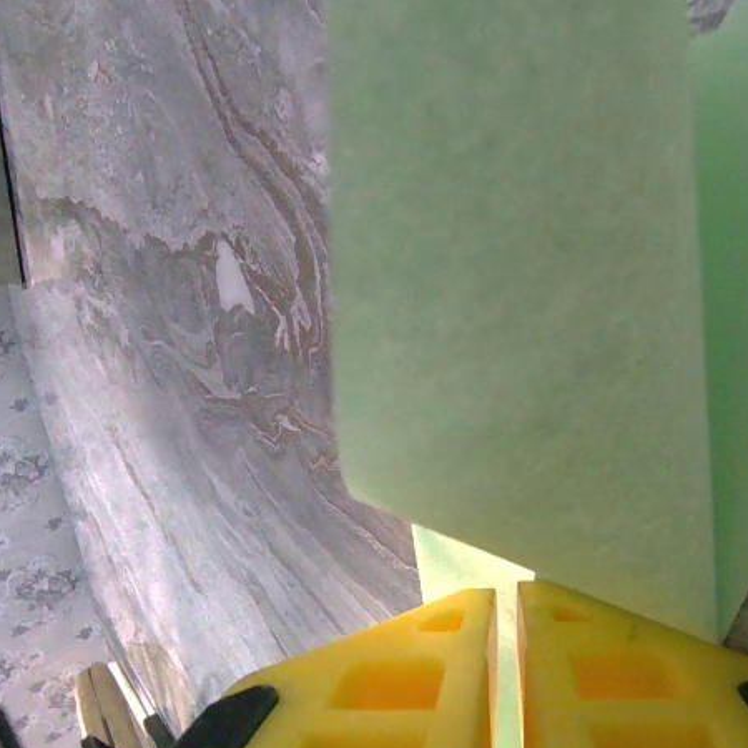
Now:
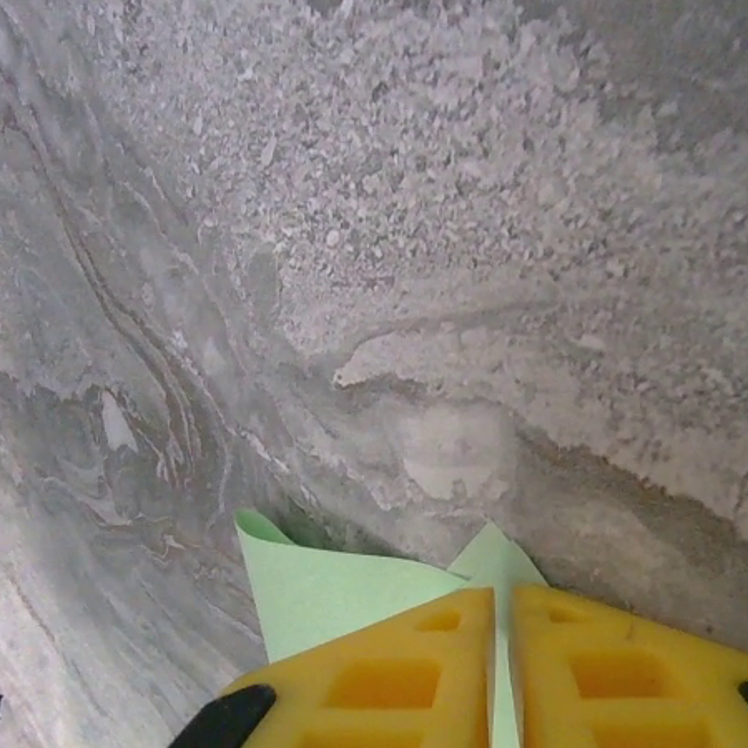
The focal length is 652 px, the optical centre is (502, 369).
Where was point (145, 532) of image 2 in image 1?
[255, 409]
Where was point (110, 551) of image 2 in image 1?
[215, 426]
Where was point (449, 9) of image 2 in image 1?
out of view
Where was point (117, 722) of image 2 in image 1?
[211, 601]
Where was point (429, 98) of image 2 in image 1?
out of view
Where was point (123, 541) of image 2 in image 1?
[230, 416]
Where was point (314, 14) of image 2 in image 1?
out of view
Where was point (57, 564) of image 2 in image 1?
[159, 434]
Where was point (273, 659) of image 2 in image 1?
[404, 578]
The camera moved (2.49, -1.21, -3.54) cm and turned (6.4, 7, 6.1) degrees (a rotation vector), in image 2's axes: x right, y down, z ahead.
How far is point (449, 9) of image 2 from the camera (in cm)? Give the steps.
Match in image 1: out of view, so can't triangulate
Estimated depth ~ 7.8 cm
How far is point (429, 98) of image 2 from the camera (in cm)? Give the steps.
Match in image 1: out of view, so can't triangulate
Estimated depth ~ 8.3 cm
